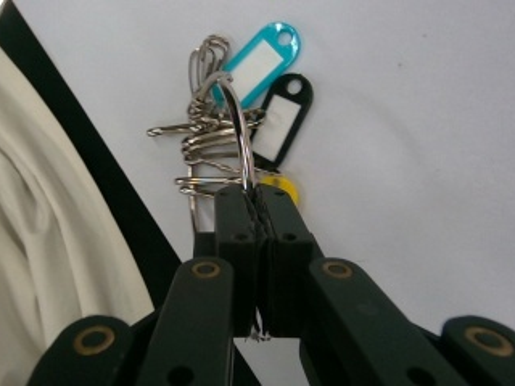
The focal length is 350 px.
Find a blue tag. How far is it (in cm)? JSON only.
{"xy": [259, 61], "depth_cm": 16.3}
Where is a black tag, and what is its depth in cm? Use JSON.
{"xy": [282, 118], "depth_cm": 16.1}
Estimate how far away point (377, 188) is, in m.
0.150
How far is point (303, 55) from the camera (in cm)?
15.8
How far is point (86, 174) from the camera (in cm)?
28.6
